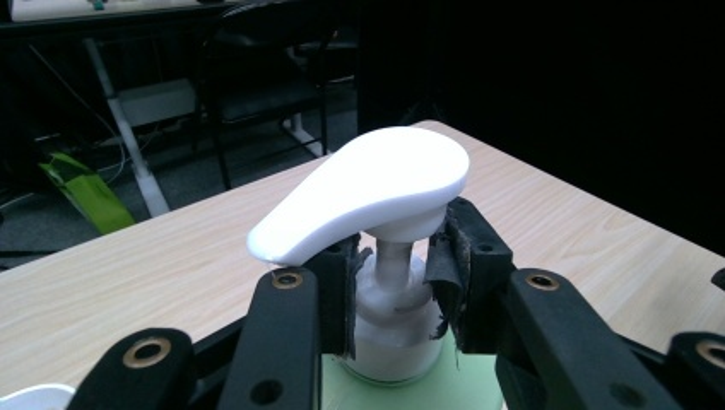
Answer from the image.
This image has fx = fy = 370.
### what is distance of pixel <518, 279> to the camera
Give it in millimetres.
about 72 millimeters

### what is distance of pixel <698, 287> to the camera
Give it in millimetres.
about 374 millimeters

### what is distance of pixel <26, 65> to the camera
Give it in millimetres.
about 1496 millimeters

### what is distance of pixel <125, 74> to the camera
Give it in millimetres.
about 1642 millimeters

